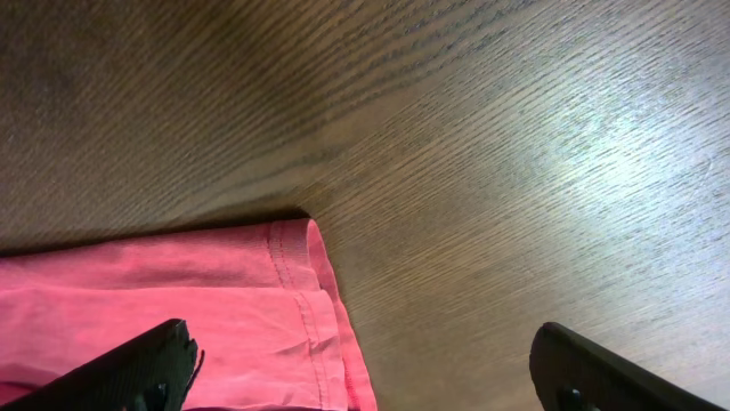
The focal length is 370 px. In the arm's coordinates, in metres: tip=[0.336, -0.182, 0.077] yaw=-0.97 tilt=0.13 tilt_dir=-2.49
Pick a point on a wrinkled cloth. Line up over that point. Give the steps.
Wrinkled cloth: at (240, 279)
Where the gripper would land: (361, 181)
Offset right in the picture ≈ -0.064 m
Offset up in the picture ≈ -0.058 m
Picture right, in the arm's axes = (cos(yaw), sin(yaw)) = (cos(-0.97), sin(-0.97)) = (0.565, -0.825)
Picture up, in the arm's axes = (-sin(yaw), cos(yaw)) = (0.825, 0.565)
Move = offset right × picture right + offset up × picture up = -0.064 × (0.565, -0.825) + (-0.058) × (0.825, 0.565) = (-0.084, 0.020) m
New position = tip + move = (0.336, -0.182) + (-0.084, 0.020) = (0.252, -0.162) m
Length of the move = √((-0.084)² + 0.020²) = 0.086 m
Lined up before the move (within 0.02 m)? 0.086 ≥ 0.02, so no
